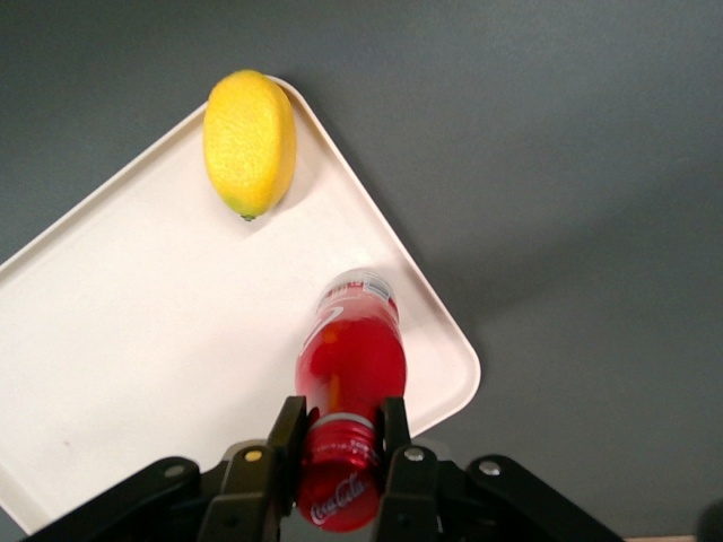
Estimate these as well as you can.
Q1. In three-dimensional space, how far apart are pixel 280,134 and pixel 86,268?
A1. roughly 178 millimetres

Q2. is there a bottle here
Reply YES or NO.
A2. YES

Q3. Tell me how far into the scene pixel 172,46 sits, measured from the camera.
A3. roughly 275 millimetres

